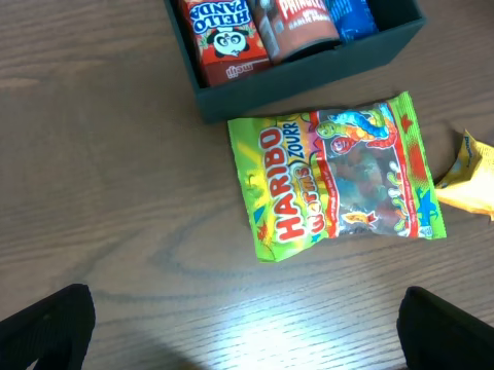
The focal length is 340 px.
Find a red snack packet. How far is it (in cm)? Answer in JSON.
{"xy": [233, 54], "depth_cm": 29.6}
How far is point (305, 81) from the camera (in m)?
0.312
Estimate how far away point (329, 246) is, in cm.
32.6
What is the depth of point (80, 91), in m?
0.348
